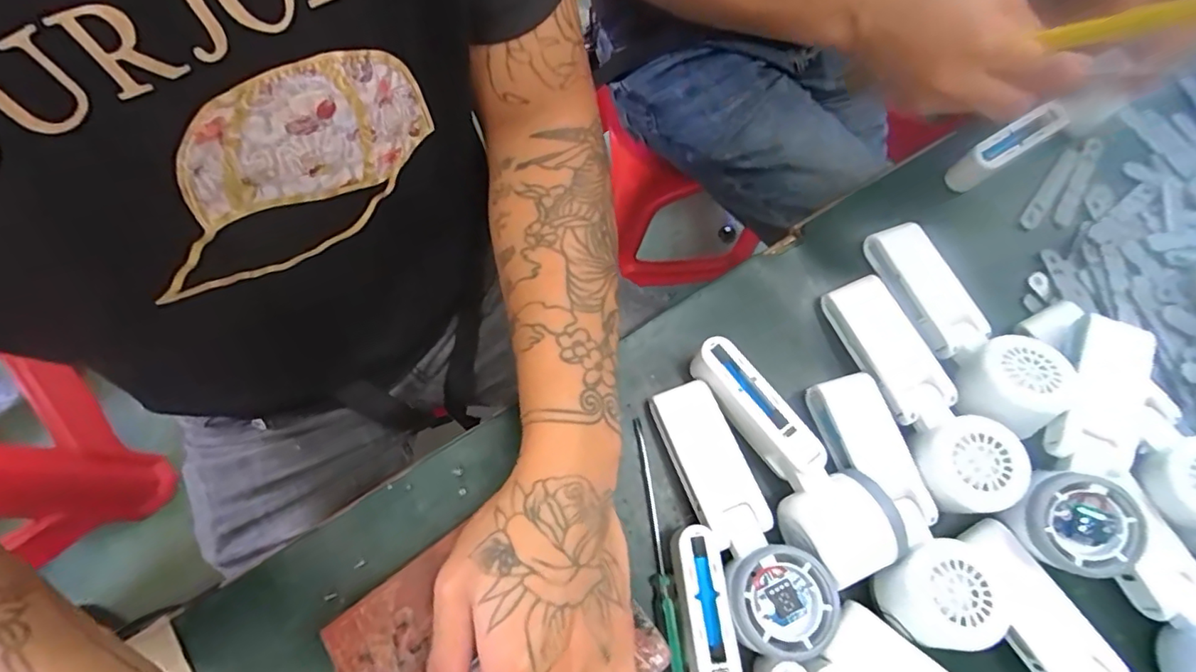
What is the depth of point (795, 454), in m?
0.330
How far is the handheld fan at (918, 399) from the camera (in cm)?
37.1
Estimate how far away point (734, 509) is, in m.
0.319
